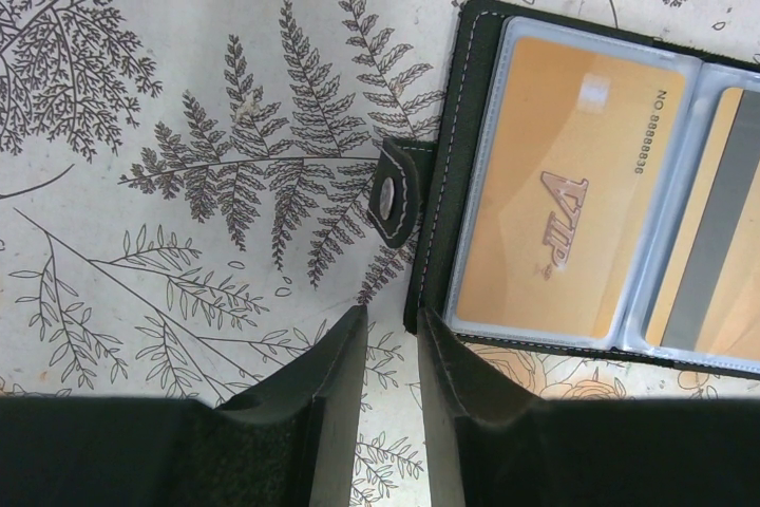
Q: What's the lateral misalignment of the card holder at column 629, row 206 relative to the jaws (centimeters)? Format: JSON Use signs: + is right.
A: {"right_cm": 7.4}
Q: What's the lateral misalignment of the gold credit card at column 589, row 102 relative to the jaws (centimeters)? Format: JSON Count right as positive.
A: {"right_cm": 5.7}
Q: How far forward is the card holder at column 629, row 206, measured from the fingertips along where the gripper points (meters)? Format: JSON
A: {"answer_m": 0.022}
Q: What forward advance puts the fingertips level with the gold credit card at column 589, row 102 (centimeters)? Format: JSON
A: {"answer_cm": 3.8}
